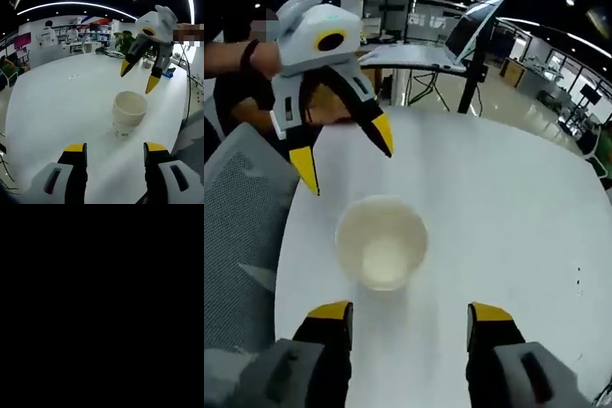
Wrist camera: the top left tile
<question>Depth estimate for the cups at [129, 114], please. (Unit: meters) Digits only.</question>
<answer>0.158</answer>
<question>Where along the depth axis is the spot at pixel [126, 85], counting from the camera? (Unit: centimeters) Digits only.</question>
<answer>45.8</answer>
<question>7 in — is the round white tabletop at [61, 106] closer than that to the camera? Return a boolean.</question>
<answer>false</answer>
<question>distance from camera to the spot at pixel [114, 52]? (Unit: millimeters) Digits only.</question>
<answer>1131</answer>
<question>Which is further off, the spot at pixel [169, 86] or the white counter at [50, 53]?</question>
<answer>white counter at [50, 53]</answer>
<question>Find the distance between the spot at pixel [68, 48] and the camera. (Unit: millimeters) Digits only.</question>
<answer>2292</answer>
